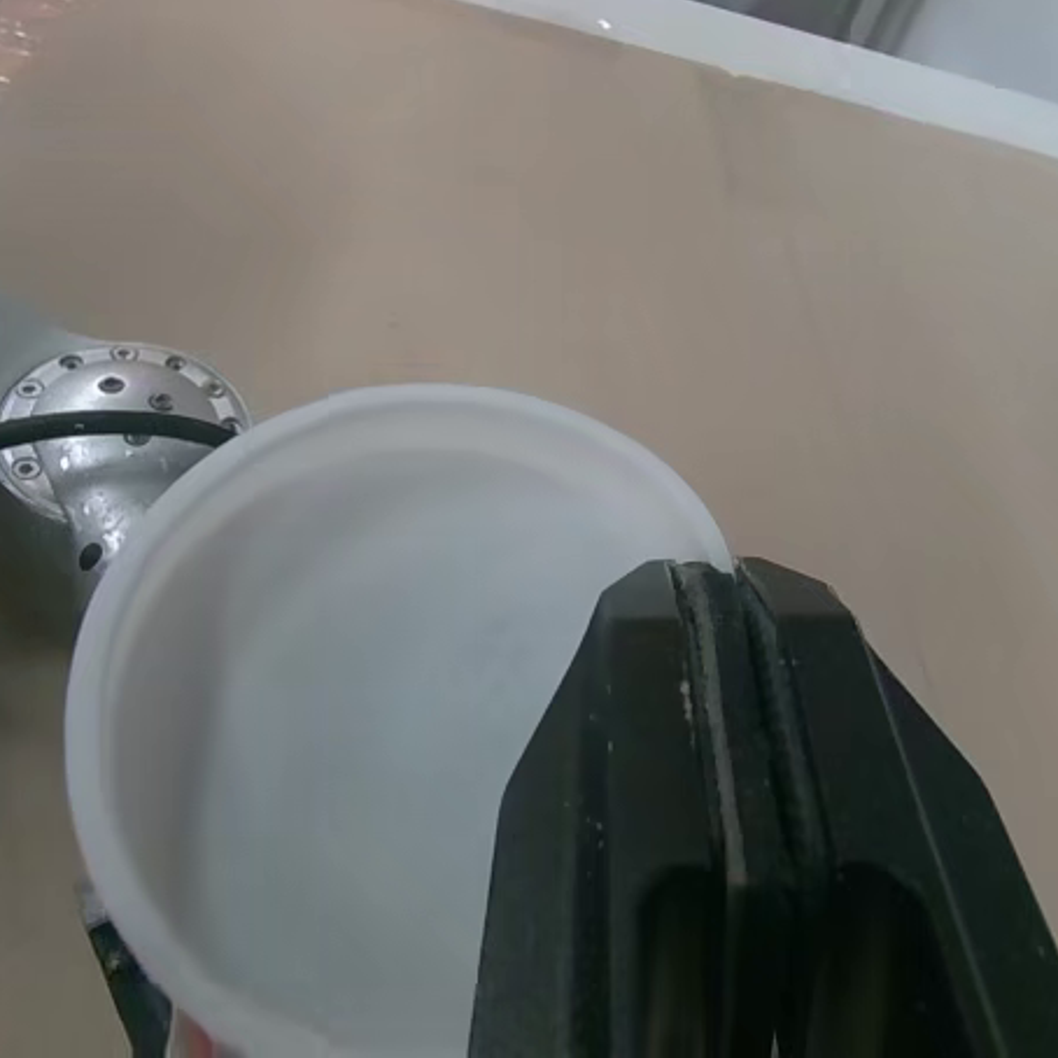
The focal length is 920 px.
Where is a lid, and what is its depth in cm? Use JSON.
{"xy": [348, 709], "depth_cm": 9.7}
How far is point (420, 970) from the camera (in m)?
0.087
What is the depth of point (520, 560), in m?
0.105
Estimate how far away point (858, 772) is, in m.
0.061
